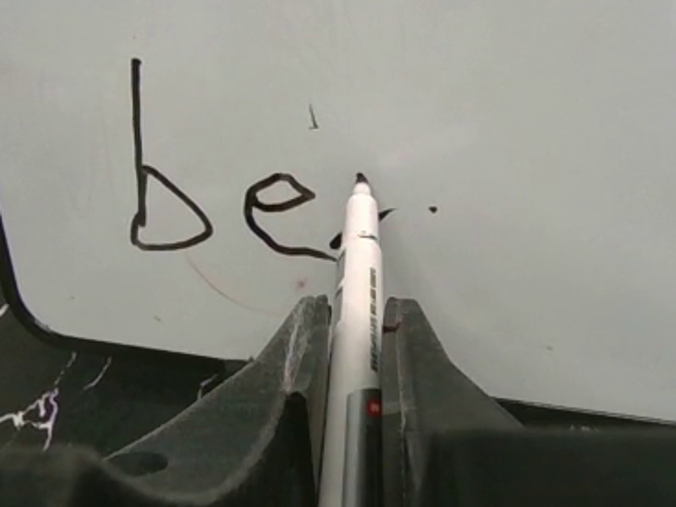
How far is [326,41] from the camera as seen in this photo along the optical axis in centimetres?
19.4

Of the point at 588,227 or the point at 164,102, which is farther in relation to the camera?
the point at 164,102

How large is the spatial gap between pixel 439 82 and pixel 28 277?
0.147 metres

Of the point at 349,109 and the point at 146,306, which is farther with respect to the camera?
the point at 146,306

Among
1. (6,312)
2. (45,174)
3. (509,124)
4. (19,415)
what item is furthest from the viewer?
(6,312)

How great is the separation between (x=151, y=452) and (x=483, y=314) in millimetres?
147

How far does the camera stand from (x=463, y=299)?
214 millimetres

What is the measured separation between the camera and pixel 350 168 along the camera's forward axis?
20.7 cm

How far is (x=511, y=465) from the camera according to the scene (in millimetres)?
34

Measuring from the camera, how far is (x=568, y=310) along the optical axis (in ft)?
0.676

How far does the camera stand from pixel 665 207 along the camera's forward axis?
0.611 feet

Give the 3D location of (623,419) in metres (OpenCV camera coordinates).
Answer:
(0.079, 0.045, 0.215)

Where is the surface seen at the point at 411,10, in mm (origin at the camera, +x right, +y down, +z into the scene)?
(17, -57, 184)

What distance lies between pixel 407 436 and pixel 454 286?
5.28 inches

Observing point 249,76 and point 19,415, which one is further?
point 19,415

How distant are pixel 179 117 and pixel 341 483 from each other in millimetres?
136

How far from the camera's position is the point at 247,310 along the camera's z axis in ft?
0.779

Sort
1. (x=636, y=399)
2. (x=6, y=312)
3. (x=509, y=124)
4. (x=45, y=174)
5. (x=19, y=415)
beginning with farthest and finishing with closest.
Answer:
(x=6, y=312) > (x=19, y=415) > (x=45, y=174) > (x=636, y=399) > (x=509, y=124)

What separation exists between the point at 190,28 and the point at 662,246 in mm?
130

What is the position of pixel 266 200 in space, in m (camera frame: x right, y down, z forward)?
(-0.019, -0.015, 0.219)

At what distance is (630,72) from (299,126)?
0.272 ft

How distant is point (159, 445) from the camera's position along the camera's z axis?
8.2 cm

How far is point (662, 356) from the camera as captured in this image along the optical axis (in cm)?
20.3
